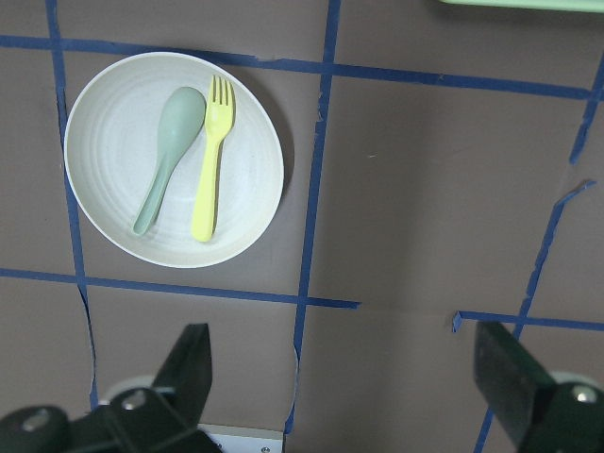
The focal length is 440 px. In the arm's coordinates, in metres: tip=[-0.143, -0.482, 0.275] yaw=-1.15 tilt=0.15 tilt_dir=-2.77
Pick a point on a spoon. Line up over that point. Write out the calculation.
Spoon: at (169, 155)
Going straight down, the gripper lands at: (330, 162)
Offset right in the image ~ -0.148 m
Offset up in the image ~ 0.012 m
Image right, in the arm's axes = (cos(yaw), sin(yaw)) = (cos(-1.15), sin(-1.15)) = (0.408, -0.913)
Image up, in the arm's axes = (-sin(yaw), cos(yaw)) = (0.913, 0.408)
Move = offset right * image right + offset up * image up = -0.148 * (0.408, -0.913) + 0.012 * (0.913, 0.408) = (-0.049, 0.140) m
Target = tip + move = (-0.143, -0.482) + (-0.049, 0.140) = (-0.192, -0.342) m
Length of the move = sqrt((-0.049)**2 + 0.140**2) = 0.148 m
Lined up to begin with (within 0.02 m)? 0.148 >= 0.02, so no
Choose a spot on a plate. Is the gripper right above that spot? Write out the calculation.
Plate: at (251, 175)
Going straight down, the gripper lands at: (330, 162)
Offset right in the image ~ -0.075 m
Offset up in the image ~ -0.011 m
Image right, in the arm's axes = (cos(yaw), sin(yaw)) = (cos(-1.15), sin(-1.15)) = (0.408, -0.913)
Image up, in the arm's axes = (-sin(yaw), cos(yaw)) = (0.913, 0.408)
Move = offset right * image right + offset up * image up = -0.075 * (0.408, -0.913) + (-0.011) * (0.913, 0.408) = (-0.041, 0.064) m
Target = tip + move = (-0.143, -0.482) + (-0.041, 0.064) = (-0.184, -0.418) m
Length of the move = sqrt((-0.041)**2 + 0.064**2) = 0.076 m
Lined up (within 0.02 m)? 0.076 >= 0.02, so no
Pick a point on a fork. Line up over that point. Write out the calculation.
Fork: at (209, 160)
Going straight down, the gripper lands at: (330, 162)
Offset right in the image ~ -0.113 m
Offset up in the image ~ 0.005 m
Image right, in the arm's axes = (cos(yaw), sin(yaw)) = (cos(-1.15), sin(-1.15)) = (0.408, -0.913)
Image up, in the arm's axes = (-sin(yaw), cos(yaw)) = (0.913, 0.408)
Move = offset right * image right + offset up * image up = -0.113 * (0.408, -0.913) + 0.005 * (0.913, 0.408) = (-0.042, 0.105) m
Target = tip + move = (-0.143, -0.482) + (-0.042, 0.105) = (-0.185, -0.377) m
Length of the move = sqrt((-0.042)**2 + 0.105**2) = 0.113 m
Lined up to begin with (within 0.02 m)? 0.113 >= 0.02, so no
